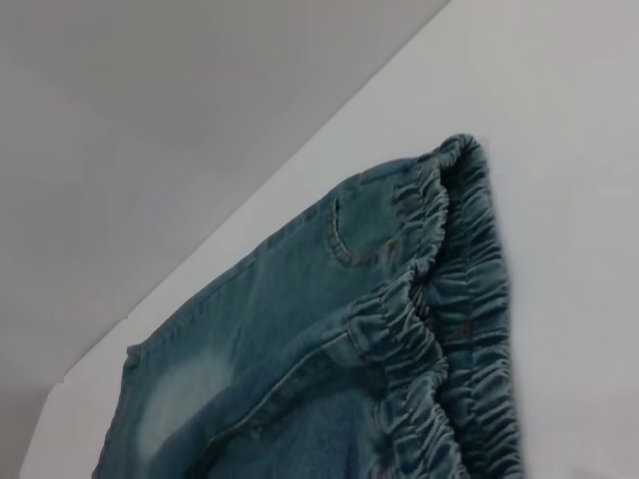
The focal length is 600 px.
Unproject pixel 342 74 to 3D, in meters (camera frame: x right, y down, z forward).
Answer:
(0.014, -0.143, 0.518)

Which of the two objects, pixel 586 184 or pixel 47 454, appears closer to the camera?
pixel 586 184

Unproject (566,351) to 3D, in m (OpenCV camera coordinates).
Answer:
(0.096, 0.044, 0.244)

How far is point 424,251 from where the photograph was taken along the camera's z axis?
0.310 meters

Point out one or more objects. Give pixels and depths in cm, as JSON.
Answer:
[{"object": "elastic waistband", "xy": [439, 310], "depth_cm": 29.5}]

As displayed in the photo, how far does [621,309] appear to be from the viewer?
233 mm

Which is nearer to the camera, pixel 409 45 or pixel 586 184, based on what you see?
pixel 586 184

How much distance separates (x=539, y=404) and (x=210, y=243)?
0.486 meters

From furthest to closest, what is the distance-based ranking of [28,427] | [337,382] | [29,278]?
[28,427] → [29,278] → [337,382]

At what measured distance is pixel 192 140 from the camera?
0.572 m

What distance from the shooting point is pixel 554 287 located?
0.263 m

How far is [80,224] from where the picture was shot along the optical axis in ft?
2.184

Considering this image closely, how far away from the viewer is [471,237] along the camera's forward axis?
0.309 metres

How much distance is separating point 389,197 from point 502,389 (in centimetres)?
14.8

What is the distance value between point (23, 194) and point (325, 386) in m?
0.440

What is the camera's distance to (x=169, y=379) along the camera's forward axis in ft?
1.882

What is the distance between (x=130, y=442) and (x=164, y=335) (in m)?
0.107

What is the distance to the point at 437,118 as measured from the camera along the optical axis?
15.82 inches
